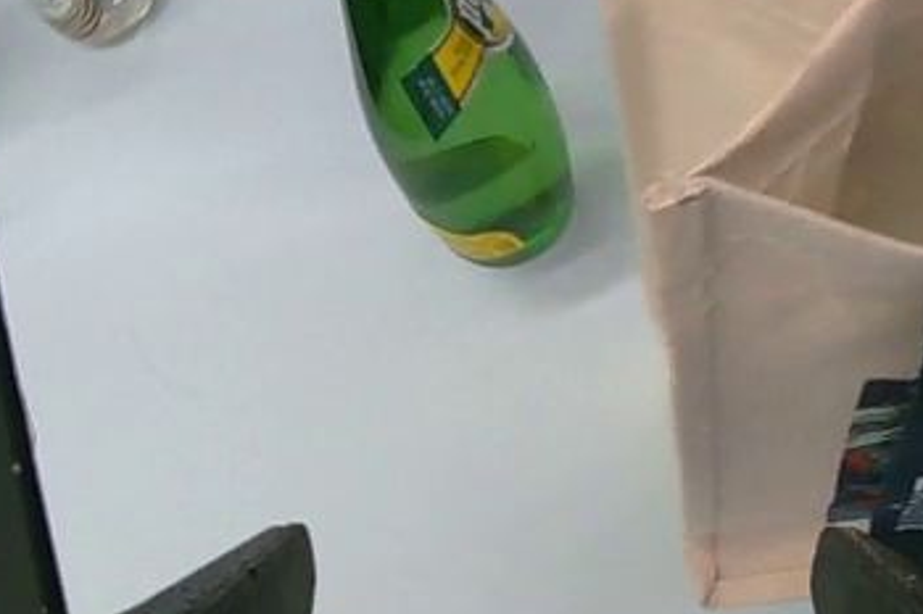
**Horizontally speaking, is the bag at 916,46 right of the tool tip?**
Yep

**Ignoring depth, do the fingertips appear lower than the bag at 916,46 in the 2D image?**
Yep

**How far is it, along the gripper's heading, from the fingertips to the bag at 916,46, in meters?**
0.222 meters

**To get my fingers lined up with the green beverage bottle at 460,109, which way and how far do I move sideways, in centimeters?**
Left 3.4 centimeters

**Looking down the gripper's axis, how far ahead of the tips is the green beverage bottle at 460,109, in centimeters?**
21.6 centimeters

